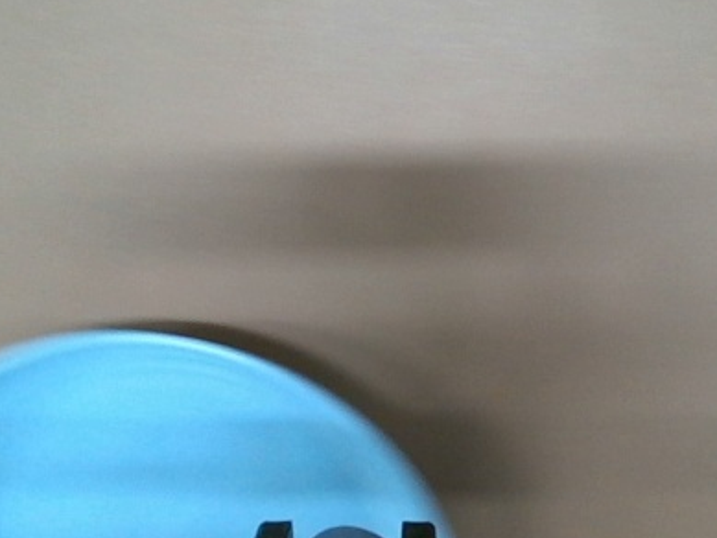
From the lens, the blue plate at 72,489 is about 9.6in away.
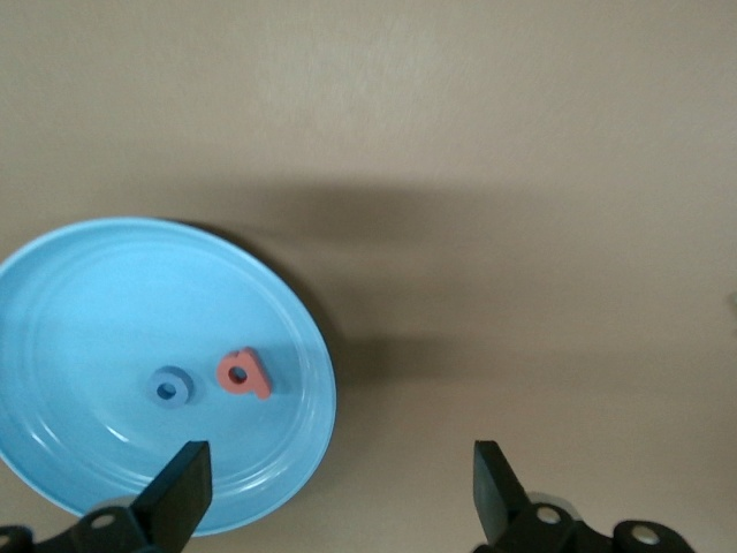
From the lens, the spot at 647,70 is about 8.9in away.
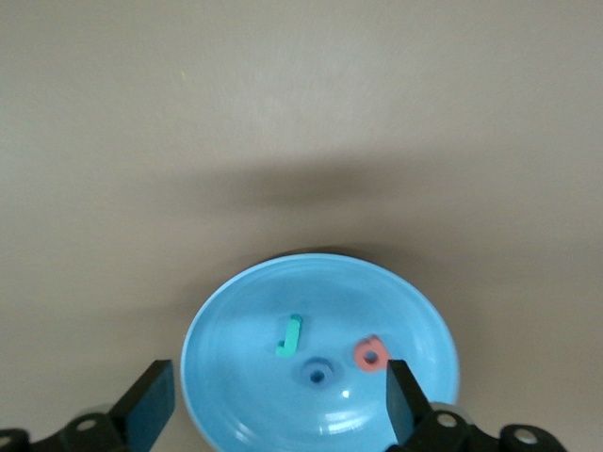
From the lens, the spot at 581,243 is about 9.9in away.
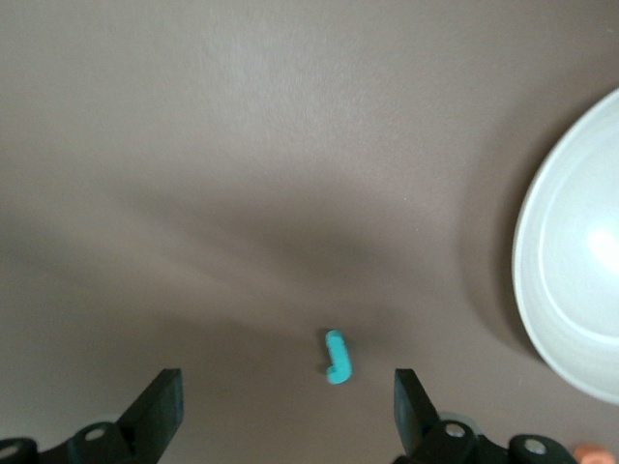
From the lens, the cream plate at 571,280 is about 8.8in away.
